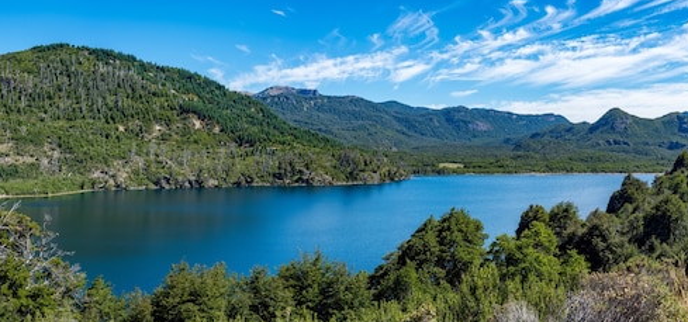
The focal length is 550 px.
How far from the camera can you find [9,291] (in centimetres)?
2668

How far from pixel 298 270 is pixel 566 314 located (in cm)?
2639

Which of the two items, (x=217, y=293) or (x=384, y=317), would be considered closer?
(x=384, y=317)

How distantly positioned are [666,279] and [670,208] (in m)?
34.2

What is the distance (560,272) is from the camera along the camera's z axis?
30080 millimetres

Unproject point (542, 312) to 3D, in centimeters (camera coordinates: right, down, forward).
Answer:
(437, 336, 1213)

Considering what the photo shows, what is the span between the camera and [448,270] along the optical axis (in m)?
39.3

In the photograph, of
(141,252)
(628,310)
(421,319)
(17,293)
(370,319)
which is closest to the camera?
(628,310)

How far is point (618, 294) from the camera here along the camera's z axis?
26.0 feet

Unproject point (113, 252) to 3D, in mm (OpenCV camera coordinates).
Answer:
(-26618, 10562, 62004)

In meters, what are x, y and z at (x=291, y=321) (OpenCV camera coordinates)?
(-1.93, 5.93, 20.00)

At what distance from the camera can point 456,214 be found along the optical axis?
4463 centimetres

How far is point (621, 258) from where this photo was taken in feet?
129

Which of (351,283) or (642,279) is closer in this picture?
(642,279)

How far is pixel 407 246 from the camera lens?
4093 centimetres

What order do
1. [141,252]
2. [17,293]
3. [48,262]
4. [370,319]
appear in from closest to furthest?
[370,319] → [17,293] → [48,262] → [141,252]

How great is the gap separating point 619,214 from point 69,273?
51533 millimetres

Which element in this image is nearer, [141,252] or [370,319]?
[370,319]

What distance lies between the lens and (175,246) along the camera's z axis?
219 feet

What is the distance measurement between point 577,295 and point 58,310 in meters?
27.0

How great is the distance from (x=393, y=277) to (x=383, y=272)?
760 cm

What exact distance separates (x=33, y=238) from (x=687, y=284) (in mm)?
42175

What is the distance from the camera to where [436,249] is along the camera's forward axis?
39.5 m
